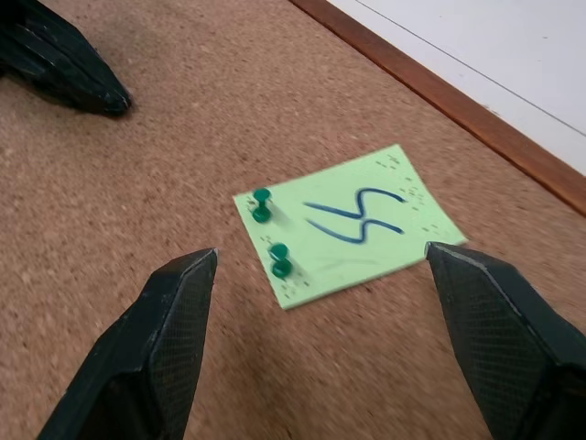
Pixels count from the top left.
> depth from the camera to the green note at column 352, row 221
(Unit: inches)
Around 5.6 inches.
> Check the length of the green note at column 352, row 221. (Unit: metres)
Around 0.076 metres.
